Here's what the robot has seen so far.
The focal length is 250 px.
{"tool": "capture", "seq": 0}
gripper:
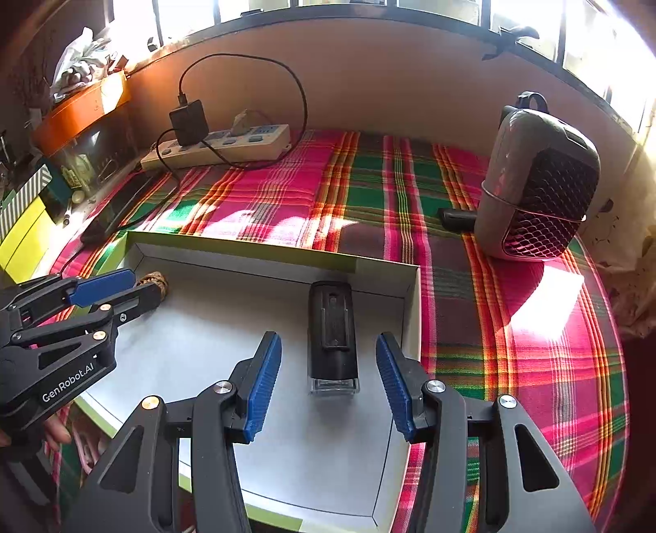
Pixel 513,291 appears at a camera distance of 7 inches.
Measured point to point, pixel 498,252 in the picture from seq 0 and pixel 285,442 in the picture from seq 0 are 8 inches apart.
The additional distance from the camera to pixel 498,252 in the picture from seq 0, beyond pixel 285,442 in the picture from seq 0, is 2 inches.
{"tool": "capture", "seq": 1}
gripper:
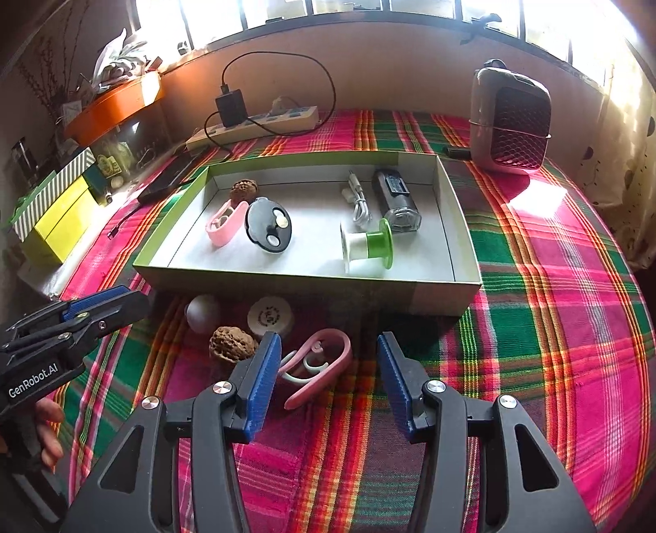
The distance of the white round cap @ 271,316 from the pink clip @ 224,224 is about 4 inches.
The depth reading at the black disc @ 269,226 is 7 inches.
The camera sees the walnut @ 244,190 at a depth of 9 inches.
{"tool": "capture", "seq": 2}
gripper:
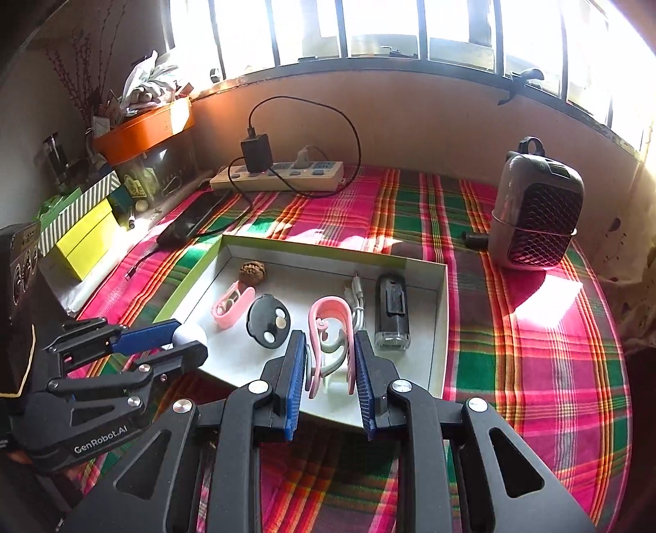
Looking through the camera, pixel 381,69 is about 12 inches away.
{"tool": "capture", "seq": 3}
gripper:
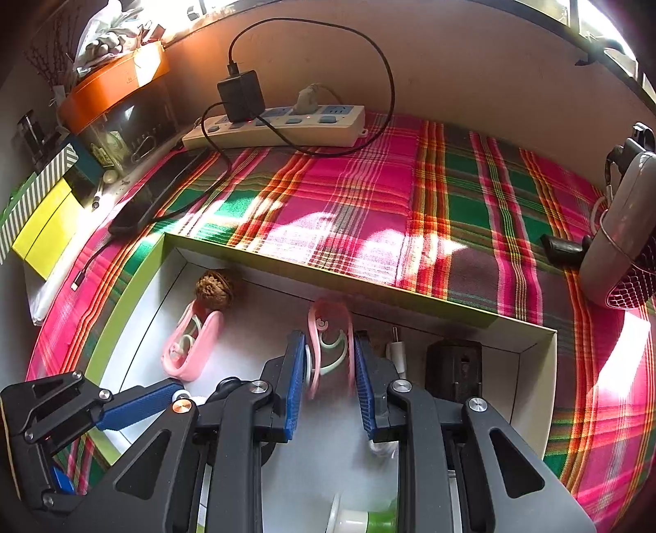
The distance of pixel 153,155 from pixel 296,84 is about 11 inches.
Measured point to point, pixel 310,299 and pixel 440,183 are 6 inches apart.
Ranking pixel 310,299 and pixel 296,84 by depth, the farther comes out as pixel 296,84.
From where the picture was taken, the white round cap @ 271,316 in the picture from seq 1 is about 5 inches away.
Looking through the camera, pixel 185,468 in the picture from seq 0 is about 4 inches away.
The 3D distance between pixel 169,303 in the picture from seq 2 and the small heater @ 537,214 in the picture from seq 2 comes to 14 inches.
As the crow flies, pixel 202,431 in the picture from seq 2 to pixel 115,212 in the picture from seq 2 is 26 inches.
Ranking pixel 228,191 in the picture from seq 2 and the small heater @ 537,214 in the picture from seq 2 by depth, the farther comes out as pixel 228,191 in the picture from seq 2.
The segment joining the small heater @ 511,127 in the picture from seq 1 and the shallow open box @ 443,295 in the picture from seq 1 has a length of 9 inches.
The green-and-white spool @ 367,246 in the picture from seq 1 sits 6 inches from the camera.
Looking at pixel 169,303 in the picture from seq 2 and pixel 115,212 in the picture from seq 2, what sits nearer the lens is pixel 169,303 in the picture from seq 2.
